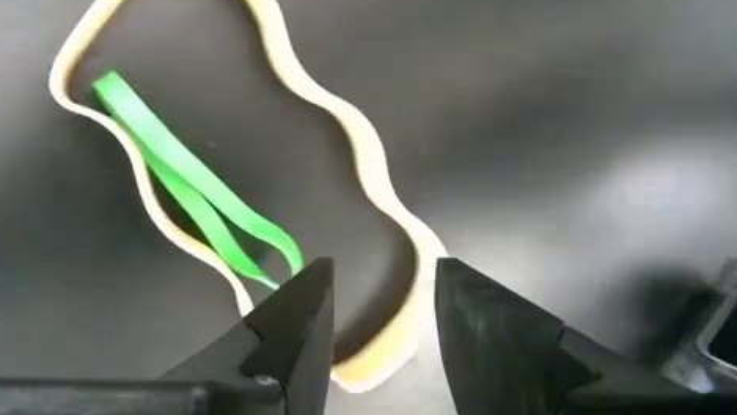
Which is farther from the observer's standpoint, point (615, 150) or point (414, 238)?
point (615, 150)

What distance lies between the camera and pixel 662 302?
11.10 inches

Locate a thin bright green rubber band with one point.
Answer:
[194, 186]

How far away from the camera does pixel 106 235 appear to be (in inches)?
5.36

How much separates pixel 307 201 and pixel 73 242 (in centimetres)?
7.0

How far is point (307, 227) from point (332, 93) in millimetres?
44

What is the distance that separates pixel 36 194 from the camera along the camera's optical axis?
0.126m

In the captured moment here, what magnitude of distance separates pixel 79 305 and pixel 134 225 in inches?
1.06

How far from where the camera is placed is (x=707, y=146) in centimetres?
28.0

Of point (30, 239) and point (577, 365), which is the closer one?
point (577, 365)

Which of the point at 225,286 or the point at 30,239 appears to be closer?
the point at 30,239

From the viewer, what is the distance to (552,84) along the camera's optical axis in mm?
213

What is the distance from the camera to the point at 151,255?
0.144 meters

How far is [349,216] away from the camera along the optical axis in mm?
175

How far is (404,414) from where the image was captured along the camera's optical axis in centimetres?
20.6

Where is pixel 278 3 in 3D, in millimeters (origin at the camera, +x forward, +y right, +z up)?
(149, -27, 61)

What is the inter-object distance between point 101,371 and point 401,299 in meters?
0.103

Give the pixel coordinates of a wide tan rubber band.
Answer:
[333,162]

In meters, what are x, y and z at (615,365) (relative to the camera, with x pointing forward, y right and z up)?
(0.066, 0.030, -0.019)
